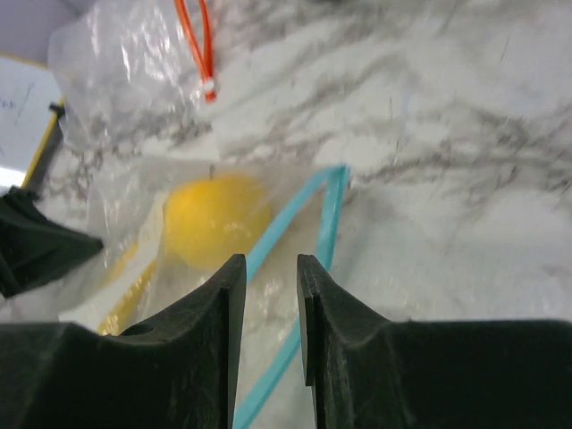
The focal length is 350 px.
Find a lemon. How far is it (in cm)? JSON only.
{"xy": [214, 219], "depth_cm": 24.8}
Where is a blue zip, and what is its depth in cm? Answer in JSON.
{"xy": [329, 216], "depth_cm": 26.8}
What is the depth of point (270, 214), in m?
0.280
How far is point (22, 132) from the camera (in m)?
0.572
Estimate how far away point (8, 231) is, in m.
0.324
